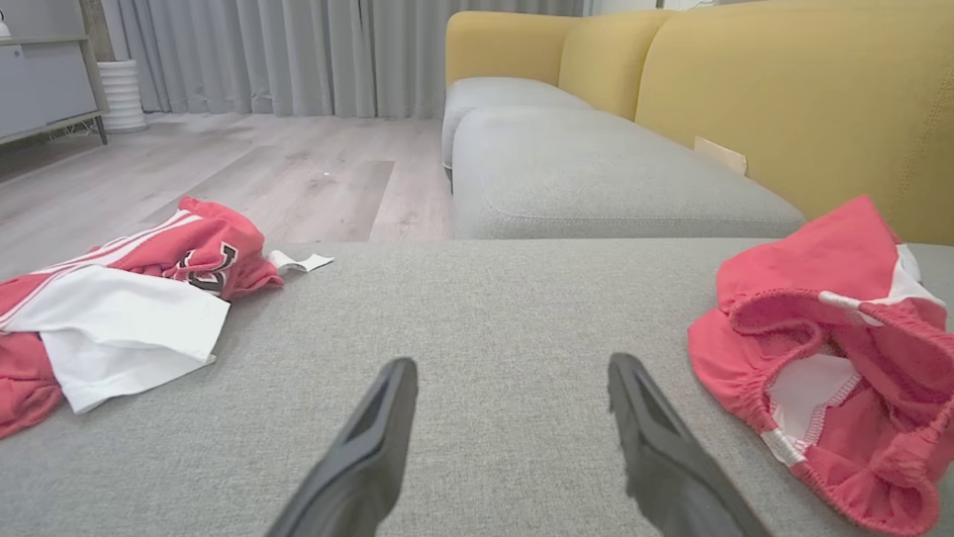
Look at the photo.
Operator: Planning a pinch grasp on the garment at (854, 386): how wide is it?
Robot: 11.6cm
